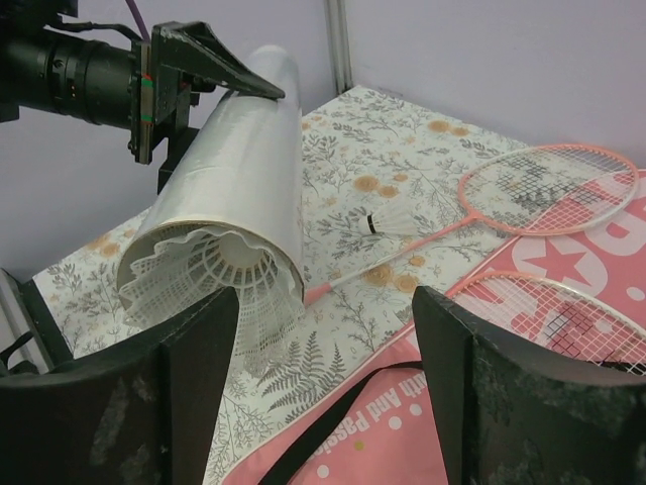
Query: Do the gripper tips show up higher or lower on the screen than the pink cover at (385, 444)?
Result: The gripper tips are higher in the picture.
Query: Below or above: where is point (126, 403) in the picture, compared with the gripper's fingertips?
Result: Point (126, 403) appears below the gripper's fingertips in the picture.
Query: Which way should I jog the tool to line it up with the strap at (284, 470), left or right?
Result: left
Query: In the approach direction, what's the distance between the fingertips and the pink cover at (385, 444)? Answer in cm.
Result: About 1.1 centimeters, forward only.
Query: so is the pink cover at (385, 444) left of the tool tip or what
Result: No.
